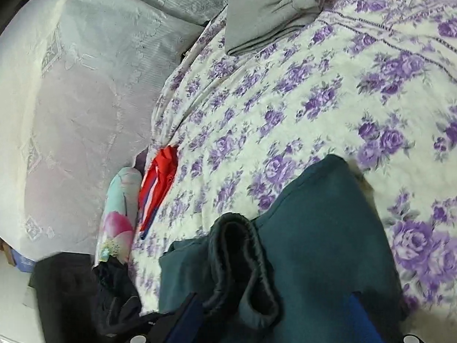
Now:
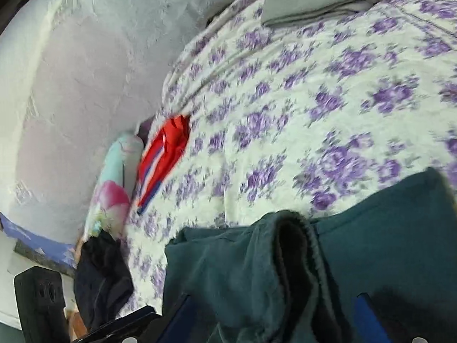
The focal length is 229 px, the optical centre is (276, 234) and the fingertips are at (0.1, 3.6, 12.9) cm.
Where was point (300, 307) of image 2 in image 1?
[243, 288]
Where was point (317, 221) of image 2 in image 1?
[257, 218]
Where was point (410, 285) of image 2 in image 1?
[324, 257]
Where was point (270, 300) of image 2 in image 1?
[215, 284]
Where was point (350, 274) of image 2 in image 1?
[281, 256]
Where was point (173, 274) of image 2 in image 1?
[165, 280]
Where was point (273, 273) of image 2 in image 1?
[217, 262]
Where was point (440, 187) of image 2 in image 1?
[342, 169]
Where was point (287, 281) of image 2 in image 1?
[229, 268]
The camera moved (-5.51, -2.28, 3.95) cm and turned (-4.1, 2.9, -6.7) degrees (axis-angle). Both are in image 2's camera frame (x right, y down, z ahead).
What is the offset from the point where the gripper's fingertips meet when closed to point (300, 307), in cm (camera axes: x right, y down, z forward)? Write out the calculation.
In image 1: (243, 288)
Lens distortion: small
Without the rotation = (243, 288) rotated by (4.1, -2.9, 6.7) degrees = (227, 267)
Disparity in x = 227 - 300 = -73 px
Pixels from centre = 227 - 276 = -49 px
Depth = (focal length · move right - pixels from centre · move ahead) / disparity = (229 · (-5.51) - (-49) · 3.95) / (-73) = (-1261.79 - (-193.55)) / (-73) = -1068.24 / (-73) = 14.6 cm
Right of the camera = (x - centre x) · depth / focal length = (300 - 276) · 14.6 / 229 = 1.5 cm
Down from the camera = (y - centre y) · depth / focal length = (307 - 234) · 14.6 / 229 = 4.7 cm
From the fingertips = (right, down, depth) - fingertips = (1.5, 4.7, 14.6) - (0.1, 3.6, 12.9) = (1.4, 1.1, 1.7) cm
If I closed now, would that point be between the fingertips? maybe
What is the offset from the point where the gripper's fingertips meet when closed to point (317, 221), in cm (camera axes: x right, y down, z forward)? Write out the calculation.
In image 1: (257, 218)
Lens distortion: small
Without the rotation = (257, 218) rotated by (4.1, -2.9, 6.7) degrees = (248, 198)
Disparity in x = 248 - 317 = -69 px
Pixels from centre = 248 - 276 = -28 px
Depth = (focal length · move right - pixels from centre · move ahead) / disparity = (229 · (-5.51) - (-28) · 3.95) / (-69) = (-1261.79 - (-110.6)) / (-69) = -1151.19 / (-69) = 16.7 cm
Right of the camera = (x - centre x) · depth / focal length = (317 - 276) · 16.7 / 229 = 3.0 cm
Down from the camera = (y - centre y) · depth / focal length = (221 - 234) · 16.7 / 229 = -0.9 cm
From the fingertips = (right, down, depth) - fingertips = (3.0, -0.9, 16.7) - (0.1, 3.6, 12.9) = (2.9, -4.5, 3.8) cm
If I closed now, would that point be between the fingertips? no
